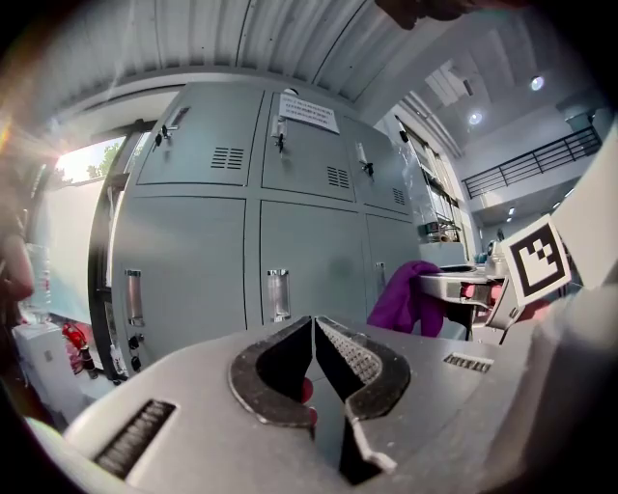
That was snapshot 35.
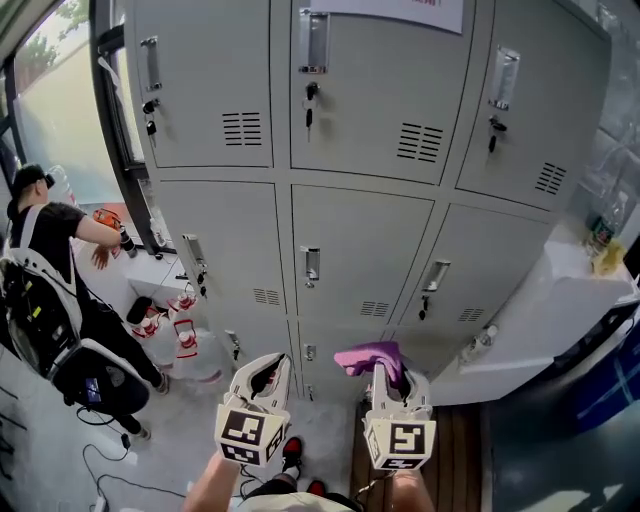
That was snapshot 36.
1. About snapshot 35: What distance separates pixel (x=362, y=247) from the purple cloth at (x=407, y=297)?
22.9 centimeters.
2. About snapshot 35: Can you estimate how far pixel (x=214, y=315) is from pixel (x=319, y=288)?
21.4 centimeters.
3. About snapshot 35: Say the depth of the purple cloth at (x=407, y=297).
16.0 centimeters.
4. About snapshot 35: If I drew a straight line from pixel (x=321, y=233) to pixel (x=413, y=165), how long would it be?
92.9 centimeters.
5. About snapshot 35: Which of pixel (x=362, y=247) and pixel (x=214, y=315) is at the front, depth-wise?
Pixel (x=214, y=315).
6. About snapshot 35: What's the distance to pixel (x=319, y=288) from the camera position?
31.1 centimeters.
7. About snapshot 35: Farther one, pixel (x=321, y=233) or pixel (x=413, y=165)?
Pixel (x=413, y=165).
